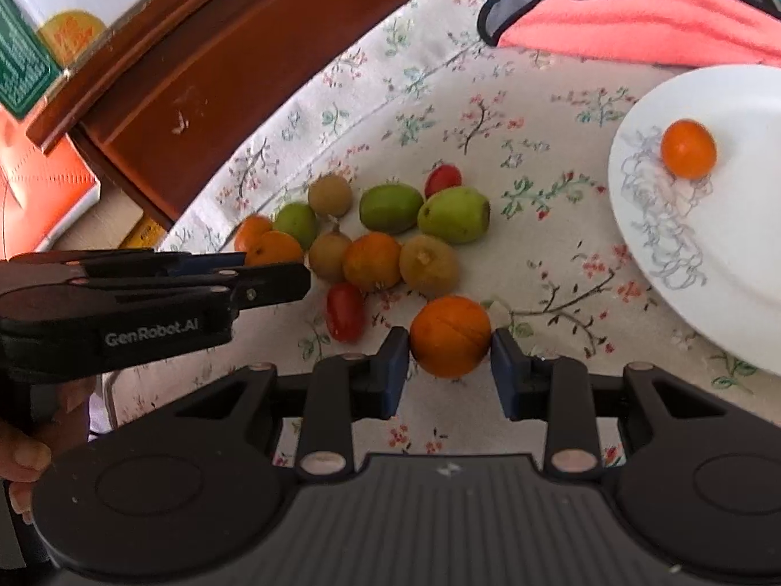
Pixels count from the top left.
Pushing the pink towel @ (681, 21) to the orange @ (452, 331) moves it, in depth from the camera, closer
For the pink towel @ (681, 21) to get to the brownish-yellow fruit @ (429, 267), it must be dragged across the image to the left.
If the robot picked up the orange @ (452, 331), it would carry it to the pink towel @ (681, 21) by moving it to the right in the frame.
